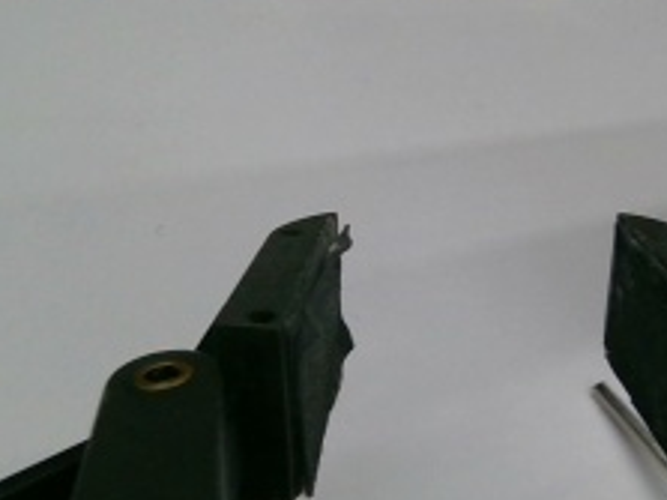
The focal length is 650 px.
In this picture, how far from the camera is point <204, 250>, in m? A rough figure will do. approximately 0.26 metres
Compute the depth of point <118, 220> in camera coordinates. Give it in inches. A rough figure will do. approximately 10 inches
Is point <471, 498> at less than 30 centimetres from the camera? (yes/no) yes
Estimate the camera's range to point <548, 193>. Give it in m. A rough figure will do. approximately 0.31 metres
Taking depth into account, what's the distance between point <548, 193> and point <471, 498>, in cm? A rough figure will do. approximately 17 centimetres
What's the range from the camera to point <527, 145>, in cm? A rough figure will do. approximately 34 centimetres
